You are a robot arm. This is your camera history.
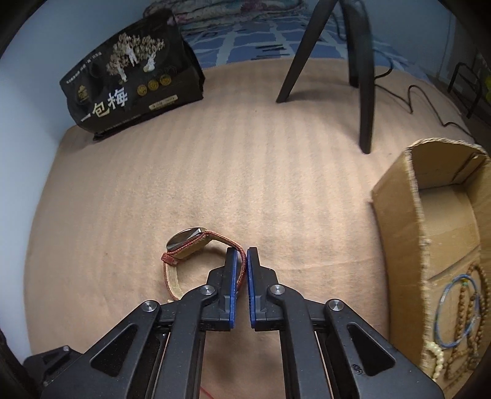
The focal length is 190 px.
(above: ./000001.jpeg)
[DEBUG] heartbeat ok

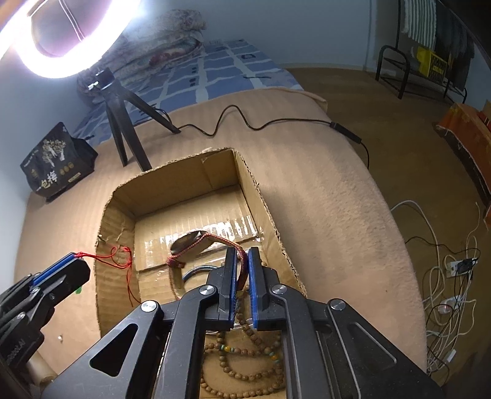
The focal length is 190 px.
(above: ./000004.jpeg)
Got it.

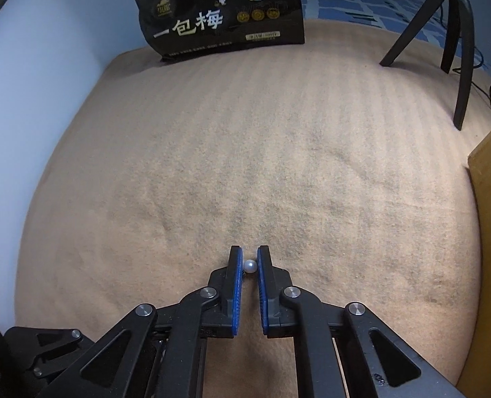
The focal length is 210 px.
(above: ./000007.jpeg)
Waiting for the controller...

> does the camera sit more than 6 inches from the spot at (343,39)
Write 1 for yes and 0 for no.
1
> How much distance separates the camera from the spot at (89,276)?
6.0 inches
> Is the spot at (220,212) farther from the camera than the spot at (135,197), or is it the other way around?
the spot at (135,197)
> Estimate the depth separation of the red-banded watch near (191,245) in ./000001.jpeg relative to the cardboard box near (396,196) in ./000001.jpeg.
1.6 inches
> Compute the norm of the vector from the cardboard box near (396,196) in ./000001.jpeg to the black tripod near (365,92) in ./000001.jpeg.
4.1 inches
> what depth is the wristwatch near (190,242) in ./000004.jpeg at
4.8 inches
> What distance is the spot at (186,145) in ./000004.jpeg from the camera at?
12.1 inches
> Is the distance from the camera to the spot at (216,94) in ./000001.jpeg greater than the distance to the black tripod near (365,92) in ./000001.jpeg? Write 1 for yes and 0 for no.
1
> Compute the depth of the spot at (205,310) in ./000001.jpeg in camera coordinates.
2.7 inches
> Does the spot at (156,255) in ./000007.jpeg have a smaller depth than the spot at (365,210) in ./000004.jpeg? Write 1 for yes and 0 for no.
1
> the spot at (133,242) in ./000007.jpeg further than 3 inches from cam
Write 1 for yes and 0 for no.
1
